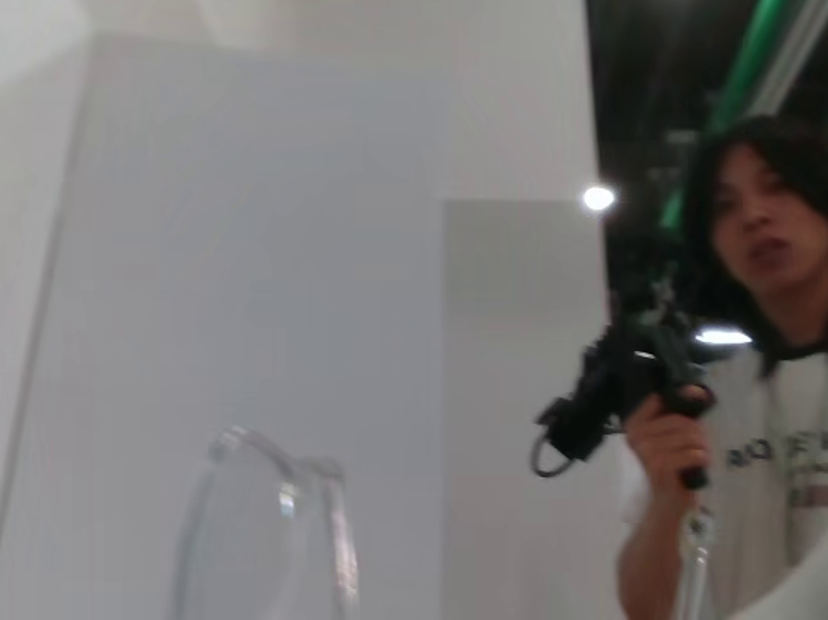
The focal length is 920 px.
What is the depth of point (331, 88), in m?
1.079
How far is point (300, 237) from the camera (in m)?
0.974
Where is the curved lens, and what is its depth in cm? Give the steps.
Pixel: (255, 531)
Edge pixels: (183, 523), (350, 523)
Size in pixels = 350 − 183 = 167 px
Actual size ≈ 14.7 cm
Depth = focal length × actual size ÷ size in pixels = 920 × 14.7 ÷ 167 = 81.0 cm
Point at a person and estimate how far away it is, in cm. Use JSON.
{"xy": [763, 394], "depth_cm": 108.8}
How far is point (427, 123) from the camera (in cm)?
106.2
